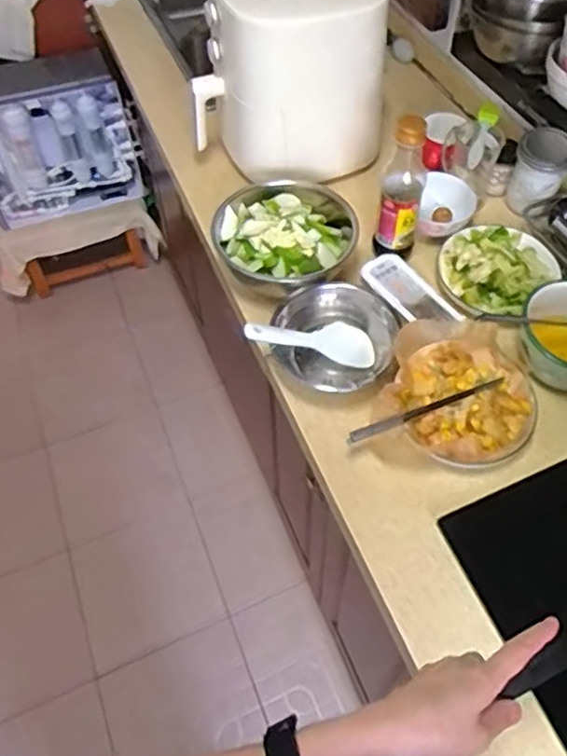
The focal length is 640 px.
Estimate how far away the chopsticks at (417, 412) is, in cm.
79.7
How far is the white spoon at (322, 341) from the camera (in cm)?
84.2
